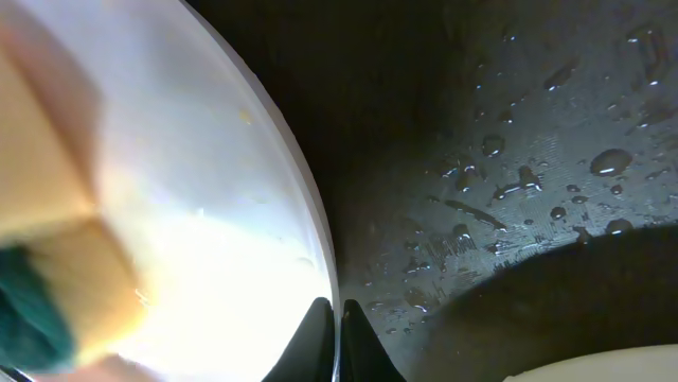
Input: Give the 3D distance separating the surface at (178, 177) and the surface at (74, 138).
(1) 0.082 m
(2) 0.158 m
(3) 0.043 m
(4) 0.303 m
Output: (3) 0.043 m
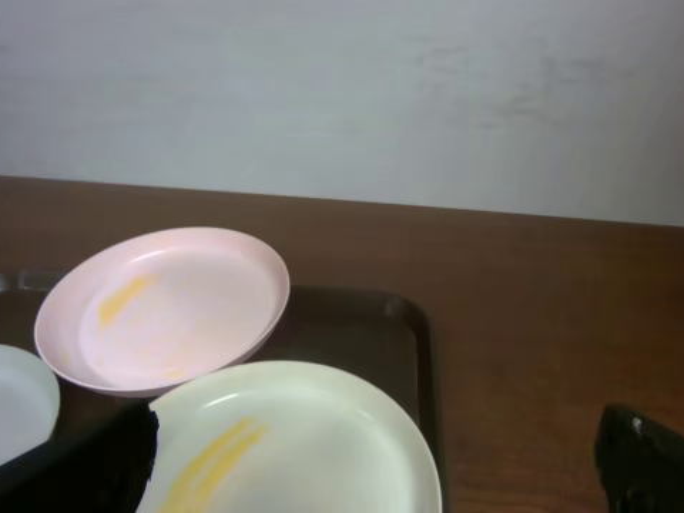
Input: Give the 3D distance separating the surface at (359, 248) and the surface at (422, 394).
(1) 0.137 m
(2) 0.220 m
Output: (2) 0.220 m
